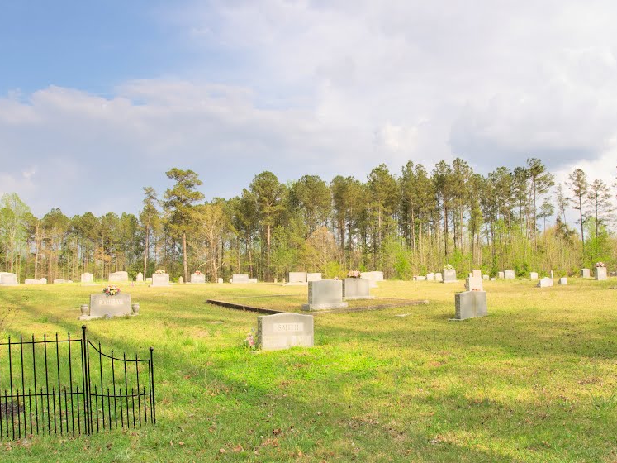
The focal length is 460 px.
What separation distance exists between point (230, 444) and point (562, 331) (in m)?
8.42

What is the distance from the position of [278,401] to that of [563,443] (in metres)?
3.35

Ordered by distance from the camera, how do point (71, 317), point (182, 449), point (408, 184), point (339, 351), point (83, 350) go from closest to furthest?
point (182, 449)
point (83, 350)
point (339, 351)
point (71, 317)
point (408, 184)

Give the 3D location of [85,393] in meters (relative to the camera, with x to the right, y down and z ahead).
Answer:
(-2.48, 1.81, 5.32)

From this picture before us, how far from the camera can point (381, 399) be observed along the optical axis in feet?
19.2

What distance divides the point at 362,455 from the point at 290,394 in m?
2.22

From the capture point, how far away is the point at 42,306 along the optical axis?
18.5 m

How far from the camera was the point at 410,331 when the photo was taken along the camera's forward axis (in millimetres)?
11030

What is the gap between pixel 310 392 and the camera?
6.37 meters

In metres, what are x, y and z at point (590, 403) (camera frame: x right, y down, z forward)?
(3.34, 2.03, 5.25)

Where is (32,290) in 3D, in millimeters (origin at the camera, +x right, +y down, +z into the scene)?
(-15733, 3385, 27520)

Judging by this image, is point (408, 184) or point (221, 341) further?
point (408, 184)

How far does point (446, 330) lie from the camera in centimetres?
1098

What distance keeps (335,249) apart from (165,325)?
41.1 meters

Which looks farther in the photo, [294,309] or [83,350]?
[294,309]

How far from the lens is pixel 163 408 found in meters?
5.93

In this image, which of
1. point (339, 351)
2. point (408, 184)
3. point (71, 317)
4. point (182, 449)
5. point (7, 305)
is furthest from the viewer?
point (408, 184)

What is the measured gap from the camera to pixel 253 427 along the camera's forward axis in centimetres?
510

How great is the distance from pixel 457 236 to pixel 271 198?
25.1 metres

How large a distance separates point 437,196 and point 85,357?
193 feet

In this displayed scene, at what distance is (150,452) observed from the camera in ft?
14.9

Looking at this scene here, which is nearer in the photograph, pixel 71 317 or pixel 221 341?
pixel 221 341

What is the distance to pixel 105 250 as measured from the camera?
70.7 metres
